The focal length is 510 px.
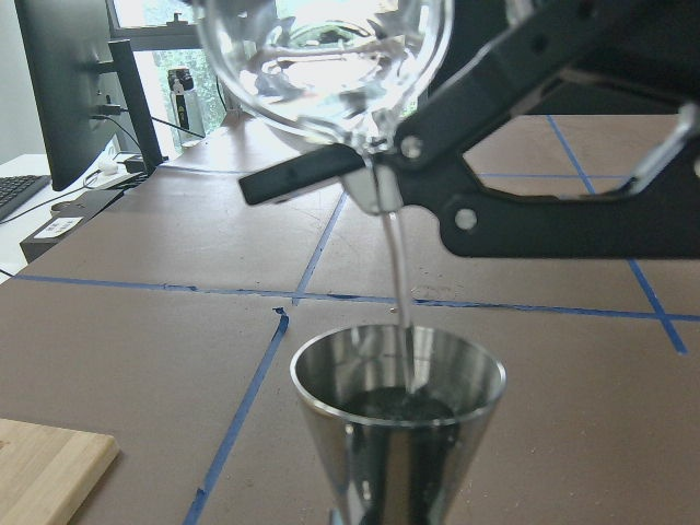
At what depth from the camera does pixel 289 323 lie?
0.562 m

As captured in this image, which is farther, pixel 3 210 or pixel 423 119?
pixel 3 210

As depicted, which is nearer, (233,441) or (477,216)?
(477,216)

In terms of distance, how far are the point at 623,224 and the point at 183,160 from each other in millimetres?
1061

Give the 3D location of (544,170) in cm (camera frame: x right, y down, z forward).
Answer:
(34.8, -17.1, 91.4)

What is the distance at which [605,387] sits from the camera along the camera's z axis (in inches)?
17.86

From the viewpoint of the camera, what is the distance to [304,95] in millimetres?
148

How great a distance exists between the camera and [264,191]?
0.147 metres

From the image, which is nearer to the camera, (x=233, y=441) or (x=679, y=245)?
(x=679, y=245)

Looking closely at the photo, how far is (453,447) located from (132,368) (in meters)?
0.415

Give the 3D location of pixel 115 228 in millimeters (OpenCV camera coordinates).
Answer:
(-369, -59, 799)

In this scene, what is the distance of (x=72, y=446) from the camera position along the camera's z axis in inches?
15.96

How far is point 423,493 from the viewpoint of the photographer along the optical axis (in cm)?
20.0

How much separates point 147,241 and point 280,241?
0.665ft

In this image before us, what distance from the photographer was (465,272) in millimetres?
632

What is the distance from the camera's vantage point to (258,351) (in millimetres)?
524

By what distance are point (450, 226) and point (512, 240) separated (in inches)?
0.60
